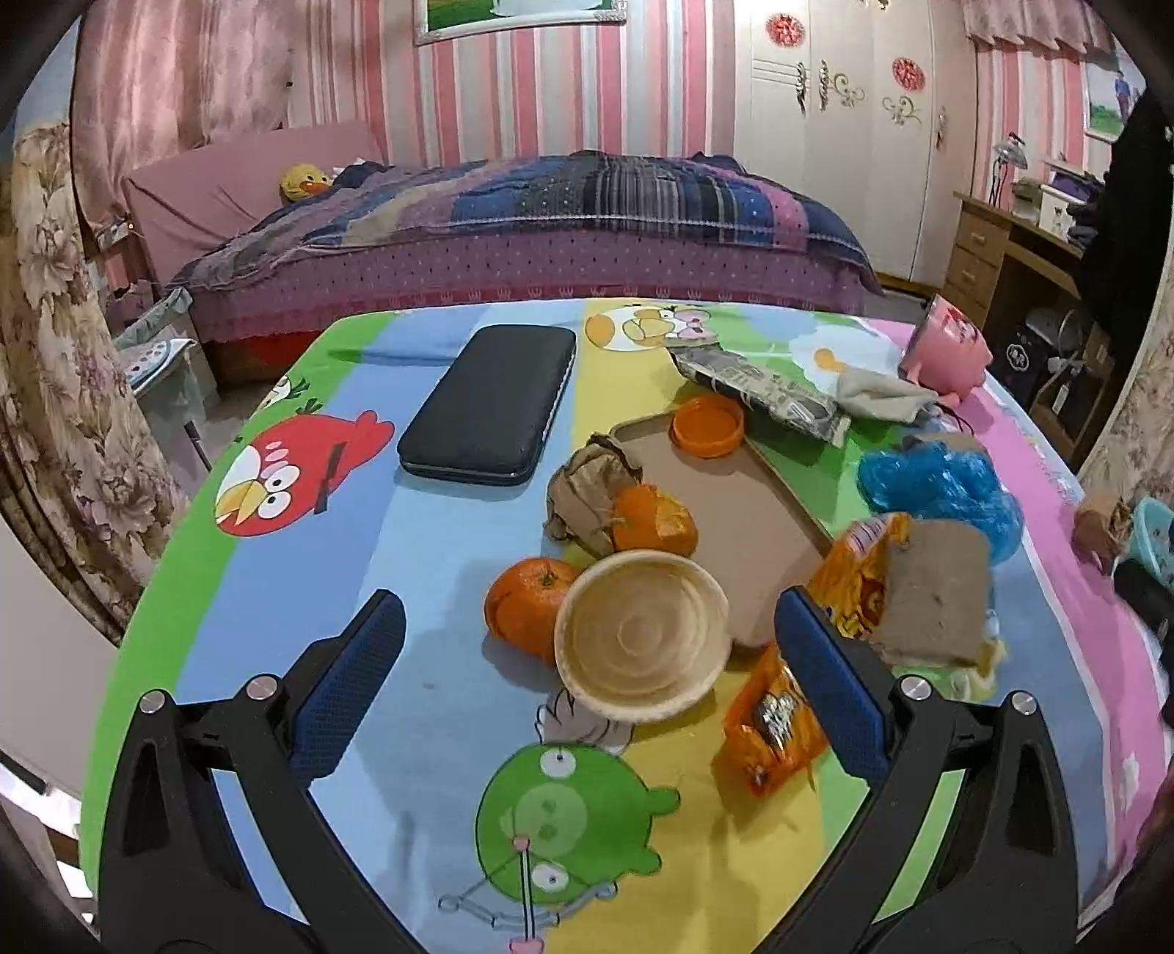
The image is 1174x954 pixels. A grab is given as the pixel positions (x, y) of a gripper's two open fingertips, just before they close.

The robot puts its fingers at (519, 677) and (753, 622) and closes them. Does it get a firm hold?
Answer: Yes

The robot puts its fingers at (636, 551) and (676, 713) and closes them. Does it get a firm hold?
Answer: Yes

